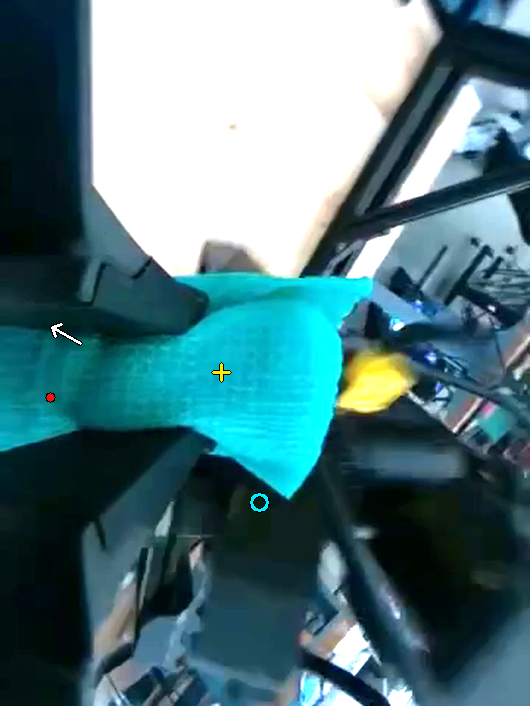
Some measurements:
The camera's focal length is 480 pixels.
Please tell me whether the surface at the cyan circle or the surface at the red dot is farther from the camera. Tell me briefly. My answer is the surface at the cyan circle.
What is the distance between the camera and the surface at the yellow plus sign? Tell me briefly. 9.1 centimetres or so.
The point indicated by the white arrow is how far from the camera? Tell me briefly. 8.0 centimetres.
